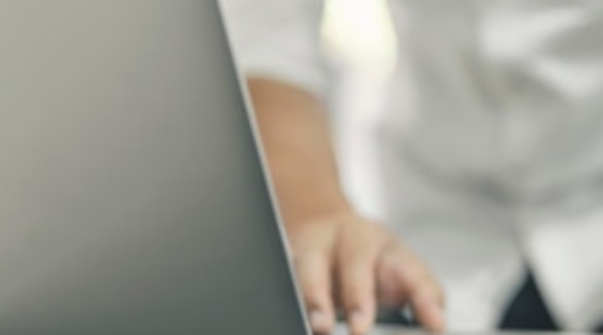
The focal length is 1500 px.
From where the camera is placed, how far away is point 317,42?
1.60 meters

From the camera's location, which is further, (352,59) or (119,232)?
(352,59)

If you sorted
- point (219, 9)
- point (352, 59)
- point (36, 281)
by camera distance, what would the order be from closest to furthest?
1. point (219, 9)
2. point (36, 281)
3. point (352, 59)

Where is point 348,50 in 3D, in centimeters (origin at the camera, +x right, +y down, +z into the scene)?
(9, -22, 288)

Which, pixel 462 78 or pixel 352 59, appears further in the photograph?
pixel 352 59

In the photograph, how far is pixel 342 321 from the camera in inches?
45.5

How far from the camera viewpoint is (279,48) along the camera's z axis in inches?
60.6

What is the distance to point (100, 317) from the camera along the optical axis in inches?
32.8

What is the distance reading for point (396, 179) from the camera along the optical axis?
151 cm

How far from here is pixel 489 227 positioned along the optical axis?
4.72 ft

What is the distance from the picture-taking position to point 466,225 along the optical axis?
1.45m

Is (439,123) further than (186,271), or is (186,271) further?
(439,123)

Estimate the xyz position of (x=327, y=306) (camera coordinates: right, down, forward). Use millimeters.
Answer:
(17, 90, 974)

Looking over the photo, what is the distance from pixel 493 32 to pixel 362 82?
1.46 m

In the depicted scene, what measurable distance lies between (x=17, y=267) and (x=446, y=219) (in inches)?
27.1

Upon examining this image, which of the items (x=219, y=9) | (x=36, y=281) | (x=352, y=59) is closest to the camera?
(x=219, y=9)

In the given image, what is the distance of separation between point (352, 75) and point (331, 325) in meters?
1.94

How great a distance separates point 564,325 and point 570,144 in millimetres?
169

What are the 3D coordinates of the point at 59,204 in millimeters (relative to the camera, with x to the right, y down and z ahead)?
(-129, 20, 802)

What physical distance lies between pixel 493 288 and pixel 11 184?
703 mm

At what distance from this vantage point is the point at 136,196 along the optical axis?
0.76 metres

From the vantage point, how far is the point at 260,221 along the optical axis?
2.35 ft

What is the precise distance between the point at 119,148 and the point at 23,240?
0.11m
